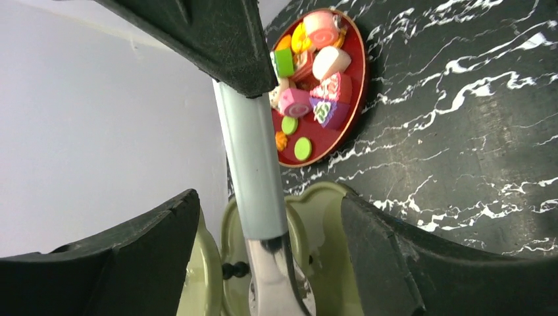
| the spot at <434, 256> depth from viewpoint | 2.5 inches. |
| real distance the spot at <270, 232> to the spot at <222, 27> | 3.3 inches. |
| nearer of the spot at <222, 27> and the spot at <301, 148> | The spot at <222, 27>. |
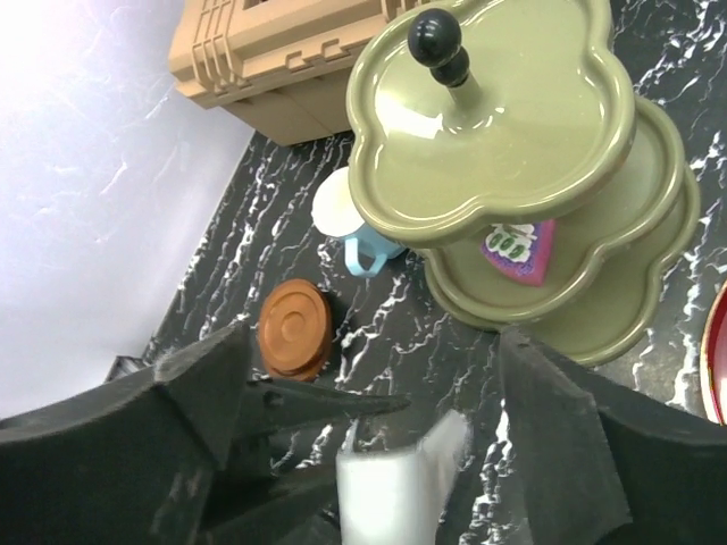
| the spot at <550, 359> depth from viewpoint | 4.3 inches. |
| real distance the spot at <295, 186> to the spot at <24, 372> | 18.7 inches. |
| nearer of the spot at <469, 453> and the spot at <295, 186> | The spot at <469, 453>. |
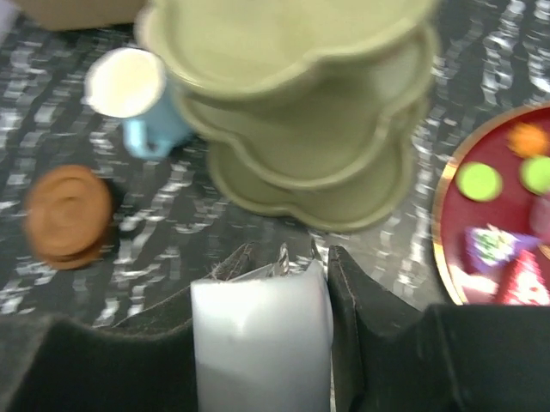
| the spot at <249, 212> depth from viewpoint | 18.4 inches. |
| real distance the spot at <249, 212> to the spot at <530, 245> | 12.4 inches. |
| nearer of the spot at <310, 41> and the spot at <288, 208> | The spot at <310, 41>. |
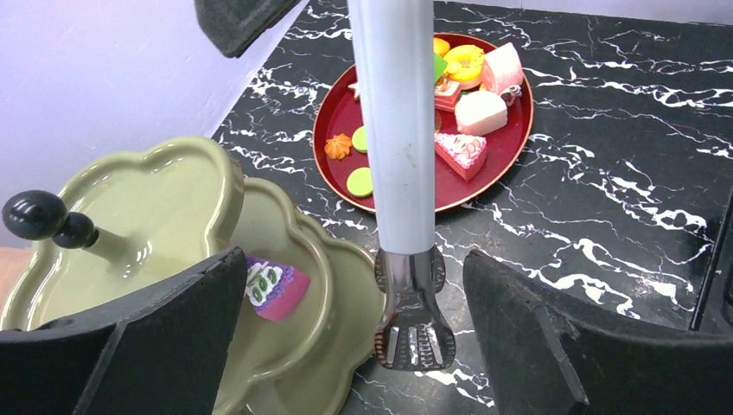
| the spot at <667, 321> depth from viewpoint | 13.8 inches. |
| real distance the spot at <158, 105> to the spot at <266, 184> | 13.3 inches. |
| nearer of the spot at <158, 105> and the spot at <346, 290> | The spot at <346, 290>. |
